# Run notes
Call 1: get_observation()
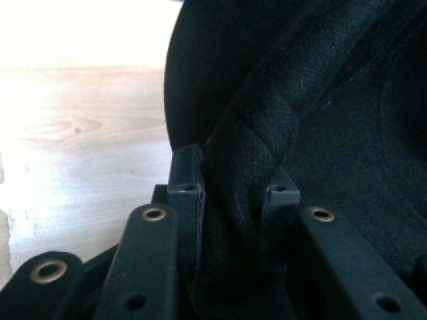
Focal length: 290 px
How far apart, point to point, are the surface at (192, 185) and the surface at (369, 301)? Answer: I'd say 4.7 cm.
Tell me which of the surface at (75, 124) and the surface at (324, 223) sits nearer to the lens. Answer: The surface at (324, 223), it seems.
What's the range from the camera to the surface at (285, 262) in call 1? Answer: Depth: 8.4 cm.
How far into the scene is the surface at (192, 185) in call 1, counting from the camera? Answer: Approximately 8.0 cm.
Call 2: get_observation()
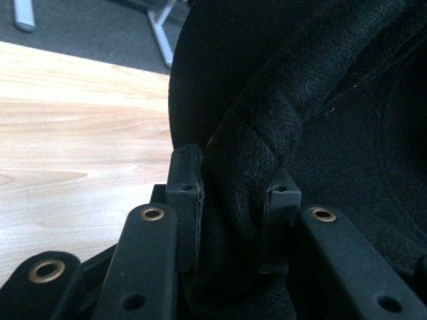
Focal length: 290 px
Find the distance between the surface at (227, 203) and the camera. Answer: Maybe 8.3 cm.
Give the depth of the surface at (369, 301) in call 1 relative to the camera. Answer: Around 5.1 cm.
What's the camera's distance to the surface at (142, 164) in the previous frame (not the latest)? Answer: Roughly 26.2 cm.
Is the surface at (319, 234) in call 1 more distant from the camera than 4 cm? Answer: yes
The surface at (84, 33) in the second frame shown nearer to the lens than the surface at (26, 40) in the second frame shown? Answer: no
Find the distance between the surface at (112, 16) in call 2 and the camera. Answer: The depth is 160.9 cm.
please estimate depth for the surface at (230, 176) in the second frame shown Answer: Its depth is about 8.3 cm.
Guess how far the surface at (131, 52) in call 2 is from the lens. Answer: Somewhere near 153.4 cm.
